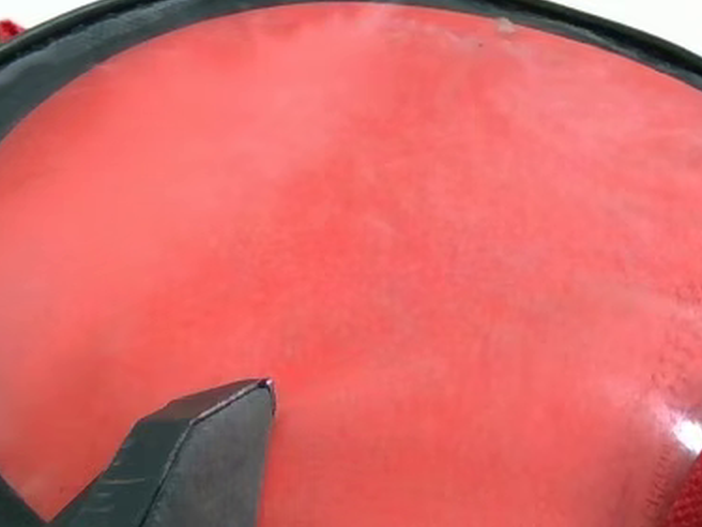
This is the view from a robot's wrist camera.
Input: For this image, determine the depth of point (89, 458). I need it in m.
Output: 0.102
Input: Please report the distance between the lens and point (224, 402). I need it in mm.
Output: 86
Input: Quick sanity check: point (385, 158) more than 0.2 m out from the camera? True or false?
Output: False
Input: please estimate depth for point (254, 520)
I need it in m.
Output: 0.089
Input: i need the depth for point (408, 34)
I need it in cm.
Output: 19.3
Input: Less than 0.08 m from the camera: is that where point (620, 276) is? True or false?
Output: False
